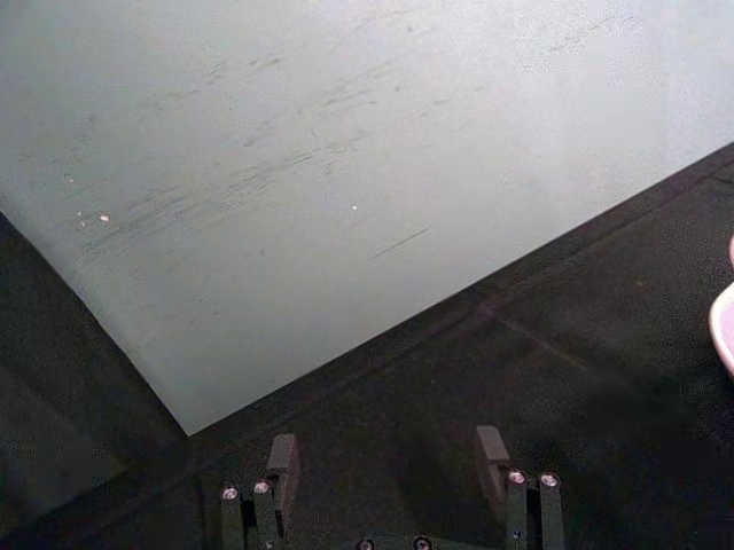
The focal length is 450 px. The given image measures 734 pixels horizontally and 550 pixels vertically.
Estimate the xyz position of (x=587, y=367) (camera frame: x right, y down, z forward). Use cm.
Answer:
(15.7, 7.1, 32.2)

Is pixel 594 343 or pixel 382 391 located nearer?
pixel 594 343

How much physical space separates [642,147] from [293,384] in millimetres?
836

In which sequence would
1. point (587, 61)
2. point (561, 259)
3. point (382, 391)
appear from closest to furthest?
point (382, 391) → point (561, 259) → point (587, 61)

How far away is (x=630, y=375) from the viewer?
30.5 centimetres

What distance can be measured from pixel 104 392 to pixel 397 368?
1.449ft

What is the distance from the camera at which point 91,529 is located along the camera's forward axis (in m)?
0.355

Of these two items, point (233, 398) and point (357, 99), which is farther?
point (233, 398)

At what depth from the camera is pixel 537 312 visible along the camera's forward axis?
1.266 ft

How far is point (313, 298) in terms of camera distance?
734 millimetres

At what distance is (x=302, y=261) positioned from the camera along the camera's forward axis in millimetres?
710

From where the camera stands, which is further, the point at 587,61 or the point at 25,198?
the point at 587,61

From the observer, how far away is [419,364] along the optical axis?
0.383 metres

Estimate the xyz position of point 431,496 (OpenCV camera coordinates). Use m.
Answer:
(0.039, 0.142, 0.278)

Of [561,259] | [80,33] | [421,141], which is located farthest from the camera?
[421,141]

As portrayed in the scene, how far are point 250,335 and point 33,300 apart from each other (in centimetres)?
28.7

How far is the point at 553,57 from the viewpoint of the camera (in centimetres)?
75.4

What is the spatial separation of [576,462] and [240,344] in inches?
21.82

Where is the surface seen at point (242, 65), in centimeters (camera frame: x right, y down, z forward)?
(-16.9, -27.1, 60.1)

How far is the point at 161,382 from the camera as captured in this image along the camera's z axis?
690 millimetres

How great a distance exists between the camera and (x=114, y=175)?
590 millimetres

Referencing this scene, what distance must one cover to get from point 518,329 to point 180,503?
0.987 ft

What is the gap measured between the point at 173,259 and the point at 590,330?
54.3 cm
